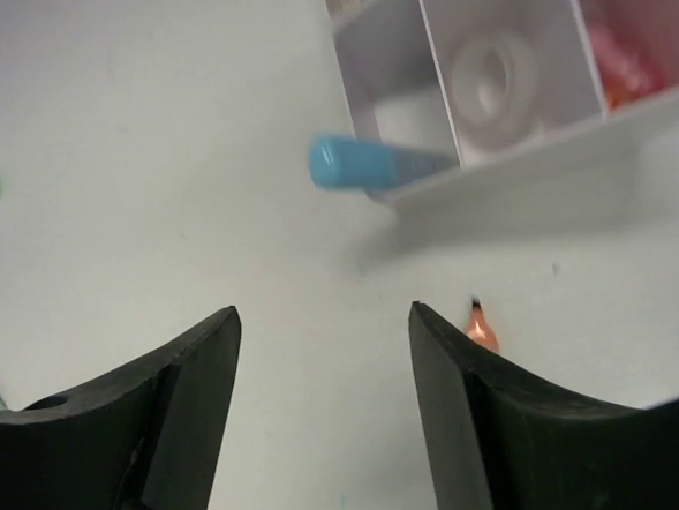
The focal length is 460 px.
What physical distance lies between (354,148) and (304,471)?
22.2 cm

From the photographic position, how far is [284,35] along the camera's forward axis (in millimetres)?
323

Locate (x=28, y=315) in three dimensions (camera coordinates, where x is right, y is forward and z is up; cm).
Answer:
(-26.5, 38.4, -5.2)

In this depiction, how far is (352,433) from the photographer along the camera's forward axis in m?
0.296

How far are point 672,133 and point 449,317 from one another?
0.526 feet

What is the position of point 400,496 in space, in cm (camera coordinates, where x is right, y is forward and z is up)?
(3.8, 28.5, -15.2)

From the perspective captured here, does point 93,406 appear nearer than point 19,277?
Yes

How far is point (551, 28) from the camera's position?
7.27 inches

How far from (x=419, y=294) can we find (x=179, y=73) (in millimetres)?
246

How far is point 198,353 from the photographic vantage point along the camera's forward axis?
109mm

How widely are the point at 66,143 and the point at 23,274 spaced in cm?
11.8

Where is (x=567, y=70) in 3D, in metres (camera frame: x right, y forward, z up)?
(0.091, 0.181, 0.074)

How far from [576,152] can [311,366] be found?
0.664 feet

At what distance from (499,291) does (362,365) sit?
98 mm

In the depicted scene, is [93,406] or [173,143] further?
[173,143]

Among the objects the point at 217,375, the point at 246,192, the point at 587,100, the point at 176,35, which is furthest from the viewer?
the point at 176,35

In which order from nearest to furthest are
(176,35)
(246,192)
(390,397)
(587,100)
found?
1. (587,100)
2. (390,397)
3. (246,192)
4. (176,35)

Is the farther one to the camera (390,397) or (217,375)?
(390,397)

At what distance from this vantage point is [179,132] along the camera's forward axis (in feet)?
1.135

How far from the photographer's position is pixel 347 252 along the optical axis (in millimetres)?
302

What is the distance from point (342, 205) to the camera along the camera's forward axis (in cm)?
30.4

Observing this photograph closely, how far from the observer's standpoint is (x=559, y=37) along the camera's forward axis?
0.590 feet

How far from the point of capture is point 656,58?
19.9 cm
